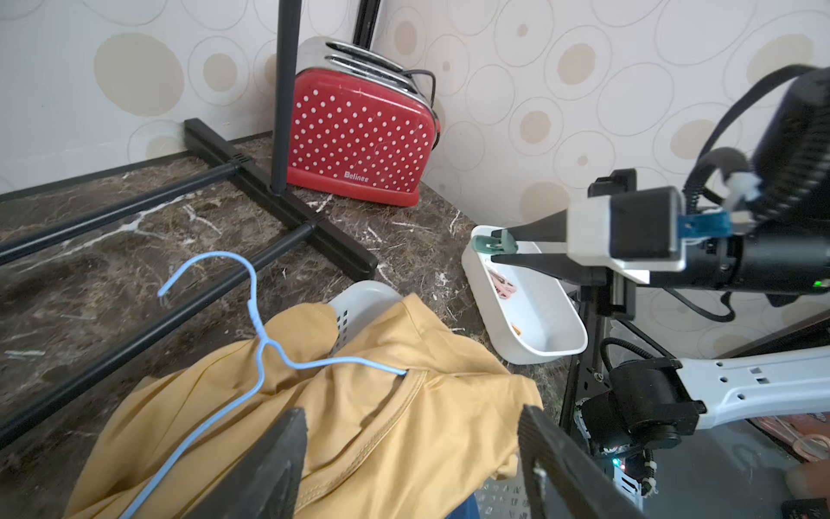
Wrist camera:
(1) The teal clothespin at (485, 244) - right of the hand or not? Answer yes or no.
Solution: yes
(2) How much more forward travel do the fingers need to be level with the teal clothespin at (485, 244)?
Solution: 7 inches
